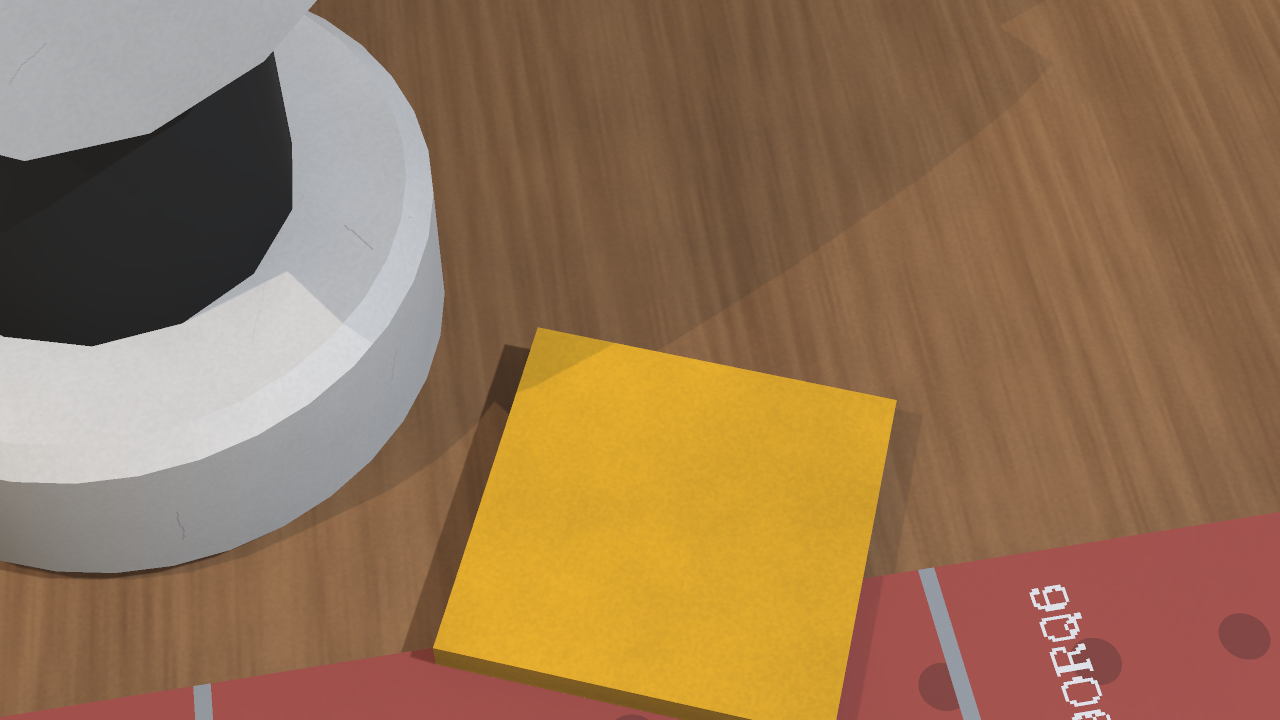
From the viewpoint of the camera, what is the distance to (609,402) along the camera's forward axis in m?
0.310

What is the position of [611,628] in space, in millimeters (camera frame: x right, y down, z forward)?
(-4, 40, 287)

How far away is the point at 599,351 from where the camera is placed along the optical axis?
31.6 cm

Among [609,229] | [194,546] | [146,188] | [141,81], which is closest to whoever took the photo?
[141,81]

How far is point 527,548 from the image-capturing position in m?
0.294

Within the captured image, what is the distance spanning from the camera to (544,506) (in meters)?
0.299

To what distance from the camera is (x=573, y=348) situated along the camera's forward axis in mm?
316

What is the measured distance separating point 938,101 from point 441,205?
3.78 inches

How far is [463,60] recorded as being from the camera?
1.193 ft

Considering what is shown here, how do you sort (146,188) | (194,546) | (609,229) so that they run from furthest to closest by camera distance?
(609,229), (194,546), (146,188)

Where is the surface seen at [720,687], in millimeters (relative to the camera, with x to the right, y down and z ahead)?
(12, 48, 282)

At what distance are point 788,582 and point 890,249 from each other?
0.247 feet

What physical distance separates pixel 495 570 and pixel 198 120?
0.082 meters

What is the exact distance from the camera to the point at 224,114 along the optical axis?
0.264 metres

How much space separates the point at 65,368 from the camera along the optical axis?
28.0cm

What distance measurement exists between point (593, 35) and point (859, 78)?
5.2 cm

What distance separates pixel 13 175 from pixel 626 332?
0.113m

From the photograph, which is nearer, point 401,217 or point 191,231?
point 191,231

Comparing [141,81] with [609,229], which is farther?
[609,229]

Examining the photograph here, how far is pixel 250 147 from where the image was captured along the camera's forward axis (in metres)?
0.275

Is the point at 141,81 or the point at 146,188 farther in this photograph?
the point at 146,188

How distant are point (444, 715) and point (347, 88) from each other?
103mm

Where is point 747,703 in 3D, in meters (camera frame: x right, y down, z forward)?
(0.016, 0.051, 0.280)
